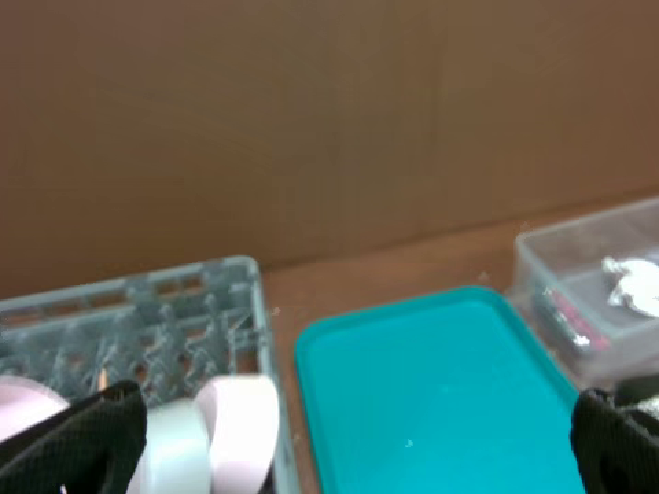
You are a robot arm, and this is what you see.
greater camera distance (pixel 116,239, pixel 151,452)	pixel 116,239
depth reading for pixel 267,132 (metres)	0.596
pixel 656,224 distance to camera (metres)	0.651
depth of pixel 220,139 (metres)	0.589
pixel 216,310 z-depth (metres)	0.623
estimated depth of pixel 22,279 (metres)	0.656
